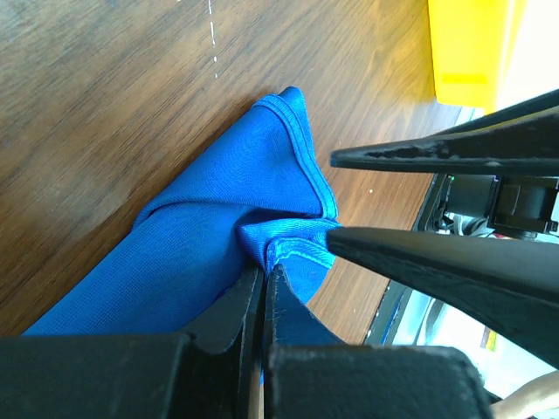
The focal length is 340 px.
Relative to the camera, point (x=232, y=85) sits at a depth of 12.4 cm.
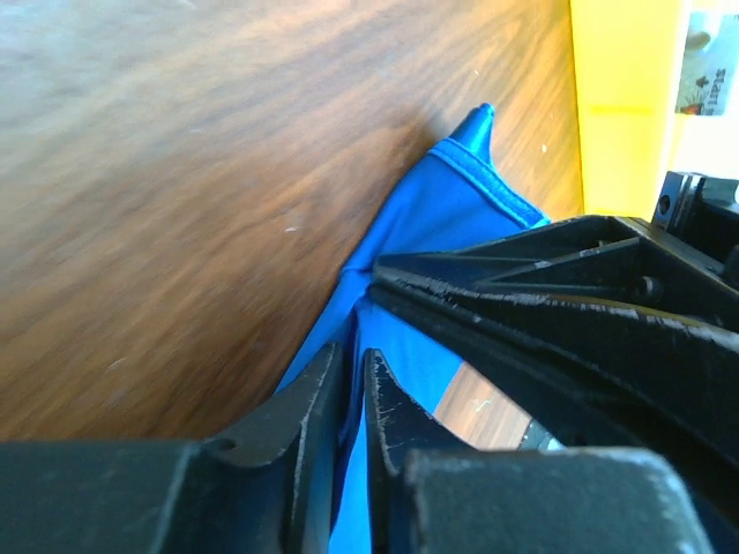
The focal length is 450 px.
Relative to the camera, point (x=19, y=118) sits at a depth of 7.3 cm.
